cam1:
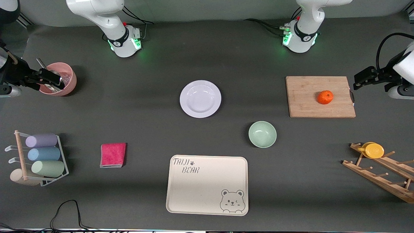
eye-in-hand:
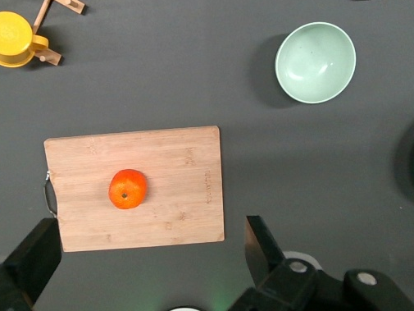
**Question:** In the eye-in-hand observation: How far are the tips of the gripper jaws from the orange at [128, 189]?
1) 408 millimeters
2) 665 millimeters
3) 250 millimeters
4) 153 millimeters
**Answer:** 1) 408 millimeters

